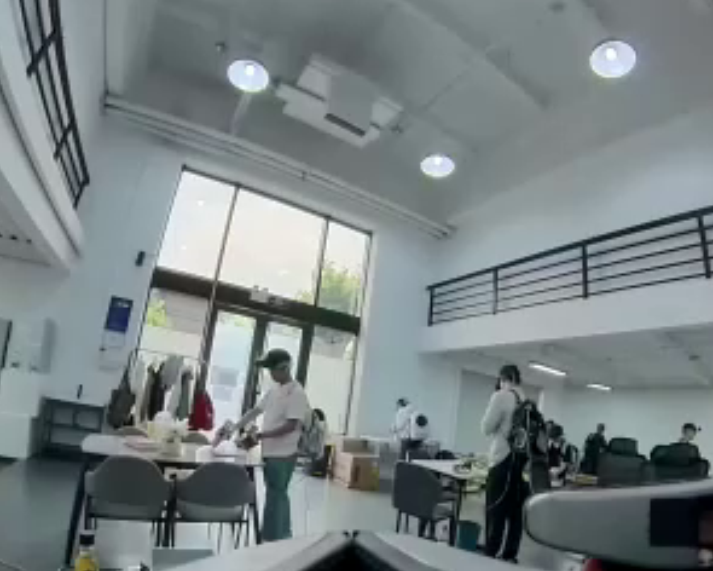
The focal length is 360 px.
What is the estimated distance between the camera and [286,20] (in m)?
4.373

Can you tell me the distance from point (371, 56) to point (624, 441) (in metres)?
5.525

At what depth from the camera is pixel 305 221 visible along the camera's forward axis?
636.7cm

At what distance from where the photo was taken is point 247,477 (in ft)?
6.024

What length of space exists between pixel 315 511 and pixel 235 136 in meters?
5.213

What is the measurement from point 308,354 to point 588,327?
4.032 meters

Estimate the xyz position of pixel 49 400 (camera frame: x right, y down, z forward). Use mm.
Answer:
(-3733, 1253, 3479)

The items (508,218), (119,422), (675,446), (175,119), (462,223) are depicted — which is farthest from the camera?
(462,223)

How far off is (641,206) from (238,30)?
5.686 meters

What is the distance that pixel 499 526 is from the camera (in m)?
2.329

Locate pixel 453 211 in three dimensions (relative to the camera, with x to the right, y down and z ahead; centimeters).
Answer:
(183.3, -143.3, 694.0)

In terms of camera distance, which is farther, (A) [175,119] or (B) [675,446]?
(A) [175,119]

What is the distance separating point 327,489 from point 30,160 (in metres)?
4.693

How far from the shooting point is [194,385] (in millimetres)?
4555

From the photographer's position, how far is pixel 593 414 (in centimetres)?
617.4

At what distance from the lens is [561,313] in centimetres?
446.8

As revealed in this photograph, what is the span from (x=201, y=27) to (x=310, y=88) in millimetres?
1723

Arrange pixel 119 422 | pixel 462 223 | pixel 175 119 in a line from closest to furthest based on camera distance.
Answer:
pixel 119 422
pixel 175 119
pixel 462 223

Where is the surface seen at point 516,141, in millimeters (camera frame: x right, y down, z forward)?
(2603, -2431, 5754)

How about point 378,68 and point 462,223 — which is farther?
point 462,223

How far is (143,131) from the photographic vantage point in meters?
5.120

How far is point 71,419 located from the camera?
11.702 ft

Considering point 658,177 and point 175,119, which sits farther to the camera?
point 175,119
